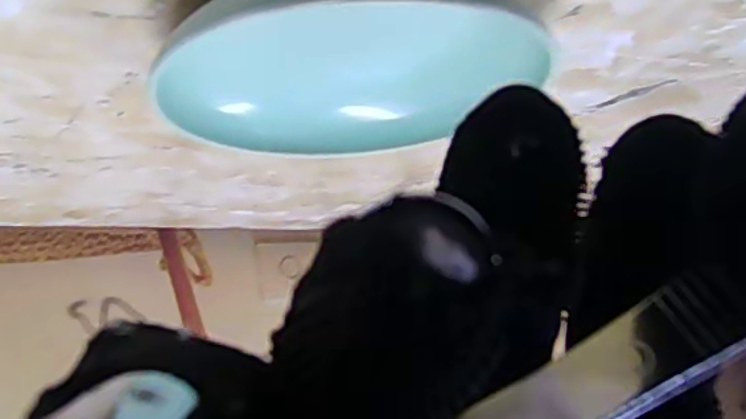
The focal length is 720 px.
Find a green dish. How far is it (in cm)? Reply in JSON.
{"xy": [339, 58], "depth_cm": 18.4}
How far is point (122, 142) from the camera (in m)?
0.26
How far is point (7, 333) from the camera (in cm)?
35.9
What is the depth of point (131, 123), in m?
0.24
